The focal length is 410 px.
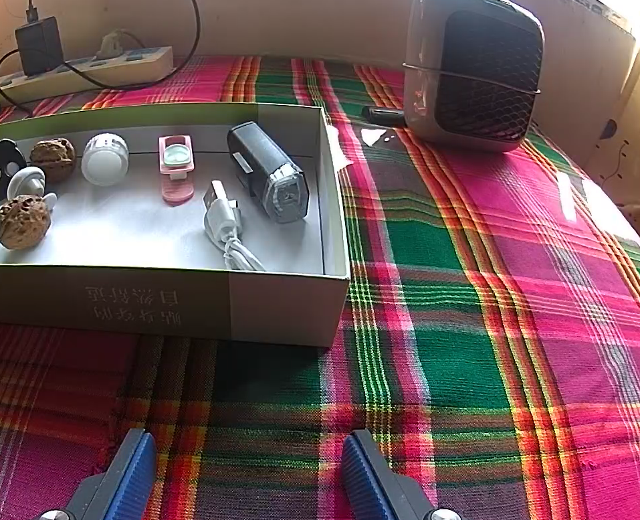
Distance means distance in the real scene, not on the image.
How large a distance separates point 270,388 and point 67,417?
2.83 inches

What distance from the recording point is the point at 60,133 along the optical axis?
225 millimetres

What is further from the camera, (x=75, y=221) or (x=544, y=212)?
(x=544, y=212)

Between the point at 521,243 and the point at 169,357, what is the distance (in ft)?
0.674

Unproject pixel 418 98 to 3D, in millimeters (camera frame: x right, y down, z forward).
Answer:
(78, -125, 294)

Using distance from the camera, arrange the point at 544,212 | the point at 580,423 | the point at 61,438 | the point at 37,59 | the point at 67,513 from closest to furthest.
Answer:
the point at 67,513
the point at 61,438
the point at 580,423
the point at 544,212
the point at 37,59

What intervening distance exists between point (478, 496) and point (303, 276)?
9.4 centimetres

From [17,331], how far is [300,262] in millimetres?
127

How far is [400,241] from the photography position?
0.686ft

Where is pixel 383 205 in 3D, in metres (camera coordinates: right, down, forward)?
(0.036, -0.031, 0.231)

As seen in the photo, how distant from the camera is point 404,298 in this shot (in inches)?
6.96

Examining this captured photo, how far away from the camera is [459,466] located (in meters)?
0.121

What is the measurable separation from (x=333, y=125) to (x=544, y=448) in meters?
0.262

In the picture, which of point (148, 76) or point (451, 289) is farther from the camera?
point (148, 76)

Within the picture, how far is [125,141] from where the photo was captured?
23.6 cm

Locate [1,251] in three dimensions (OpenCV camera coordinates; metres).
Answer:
(-0.161, -0.012, 0.166)

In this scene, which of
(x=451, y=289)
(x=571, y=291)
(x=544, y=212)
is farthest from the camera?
(x=544, y=212)

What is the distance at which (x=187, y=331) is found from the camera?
0.141 m

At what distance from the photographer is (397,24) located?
1.539 ft

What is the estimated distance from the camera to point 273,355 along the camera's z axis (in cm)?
14.4

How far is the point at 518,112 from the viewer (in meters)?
0.294

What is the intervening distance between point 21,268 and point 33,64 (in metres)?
0.402
